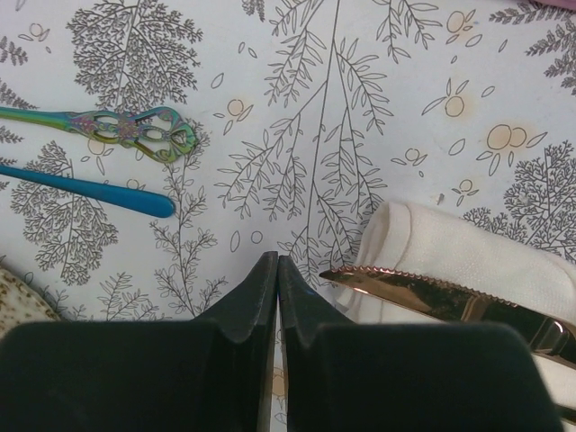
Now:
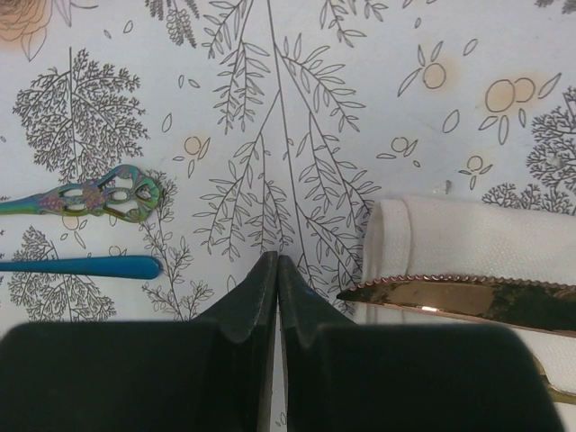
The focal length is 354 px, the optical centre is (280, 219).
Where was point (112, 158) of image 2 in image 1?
[155, 98]
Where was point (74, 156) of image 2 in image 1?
[117, 86]
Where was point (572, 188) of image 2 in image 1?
[531, 224]
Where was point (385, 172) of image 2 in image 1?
[394, 174]
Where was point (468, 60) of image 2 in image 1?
[483, 102]
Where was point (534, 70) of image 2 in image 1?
[529, 124]
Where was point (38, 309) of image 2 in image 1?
[37, 221]
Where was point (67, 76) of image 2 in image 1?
[132, 9]
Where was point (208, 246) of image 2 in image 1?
[224, 200]
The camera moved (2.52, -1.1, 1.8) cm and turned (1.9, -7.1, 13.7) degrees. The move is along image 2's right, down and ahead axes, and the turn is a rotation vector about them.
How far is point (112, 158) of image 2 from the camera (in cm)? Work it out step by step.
In image 1: (155, 98)
Lens distortion: small
Without the rotation = (155, 98) rotated by (-1.9, 7.1, -13.7) degrees = (181, 142)
Disparity in x = 181 - 112 = 69 px
Pixels from centre = 181 - 280 = -99 px
Depth = (focal length * move right - pixels from centre * move ahead) / disparity = (354 * 2.52 - (-99) * 1.8) / 69 = (892.08 - (-178.2)) / 69 = 1070.28 / 69 = 15.5 cm
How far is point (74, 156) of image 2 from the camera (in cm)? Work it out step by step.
In image 1: (117, 86)
Lens distortion: small
Without the rotation = (117, 86) rotated by (-1.9, 7.1, -13.7) degrees = (145, 140)
Disparity in x = 145 - 74 = 71 px
Pixels from centre = 145 - 280 = -135 px
Depth = (focal length * move right - pixels from centre * move ahead) / disparity = (354 * 2.52 - (-135) * 1.8) / 71 = (892.08 - (-243)) / 71 = 1135.08 / 71 = 16.0 cm
